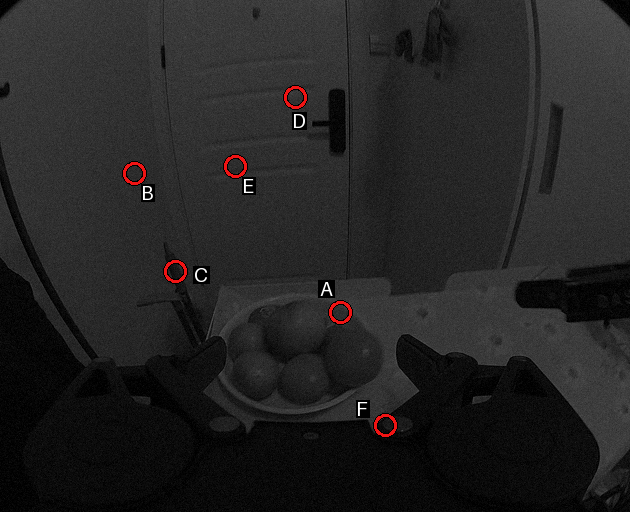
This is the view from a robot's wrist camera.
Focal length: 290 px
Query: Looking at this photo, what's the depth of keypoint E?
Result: 1.176 m
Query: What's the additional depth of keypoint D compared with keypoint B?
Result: 0.139 m
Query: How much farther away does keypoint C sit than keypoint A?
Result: 0.120 m
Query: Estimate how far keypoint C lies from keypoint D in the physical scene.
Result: 0.884 m
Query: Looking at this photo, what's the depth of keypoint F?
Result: 0.059 m
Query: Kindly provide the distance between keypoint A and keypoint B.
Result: 0.945 m
